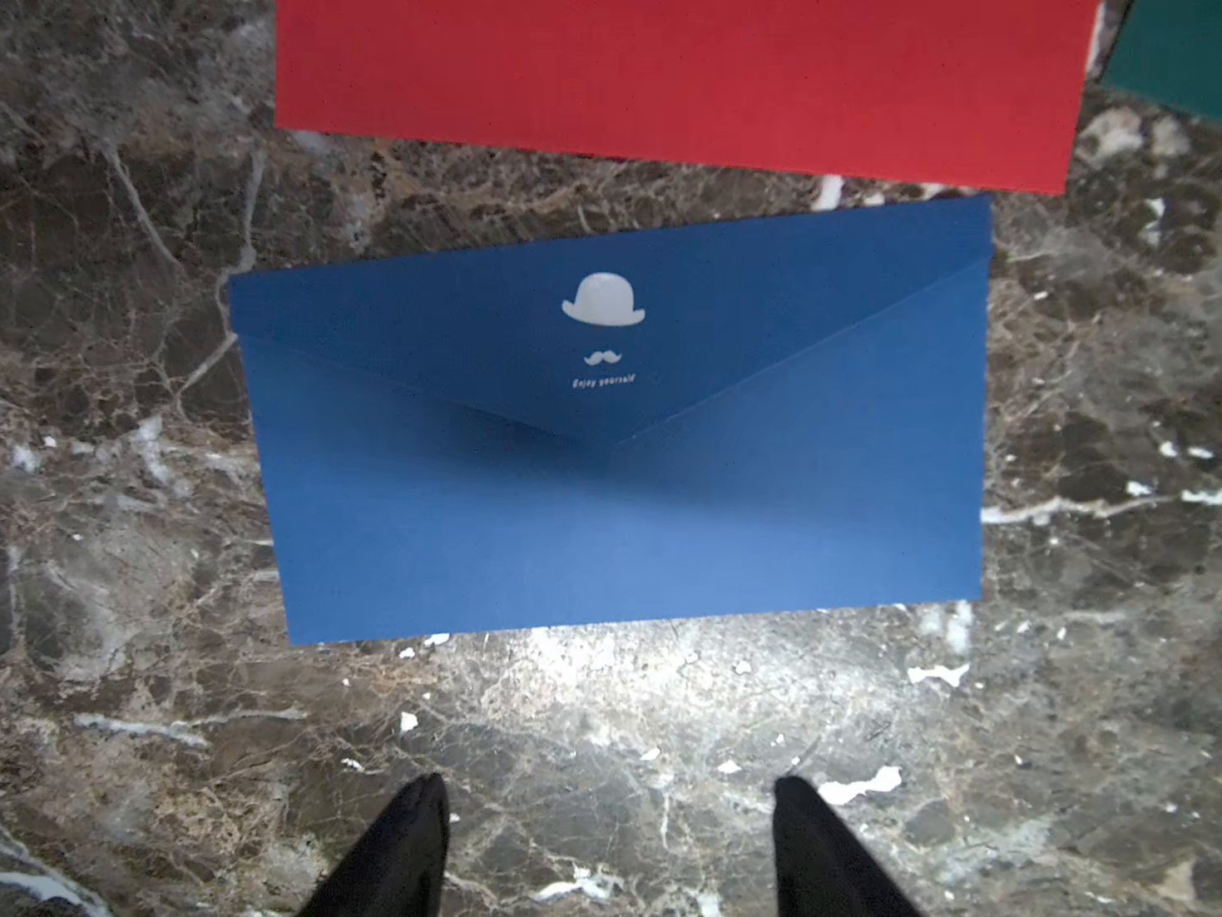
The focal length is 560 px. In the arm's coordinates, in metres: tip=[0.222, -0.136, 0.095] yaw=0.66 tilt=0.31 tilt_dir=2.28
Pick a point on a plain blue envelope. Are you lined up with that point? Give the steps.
Plain blue envelope: pixel (621, 503)
Spot straight below the gripper: (599, 609)
Offset right in the image ≈ 0.007 m
Offset up in the image ≈ 0.032 m
Image right, in the arm's axes = (cos(yaw), sin(yaw)) = (cos(0.66), sin(0.66)) = (0.790, 0.613)
Image up, in the arm's axes = (-sin(yaw), cos(yaw)) = (-0.613, 0.790)
Move = offset right * image right + offset up * image up = 0.007 * (0.790, 0.613) + 0.032 * (-0.613, 0.790) = (-0.014, 0.030) m
Goal = tip + move = (0.222, -0.136) + (-0.014, 0.030) = (0.208, -0.106) m
Length of the move = sqrt((-0.014)^2 + 0.030^2) = 0.033 m
Lined up (within 0.02 m)? 0.033 >= 0.02, so no
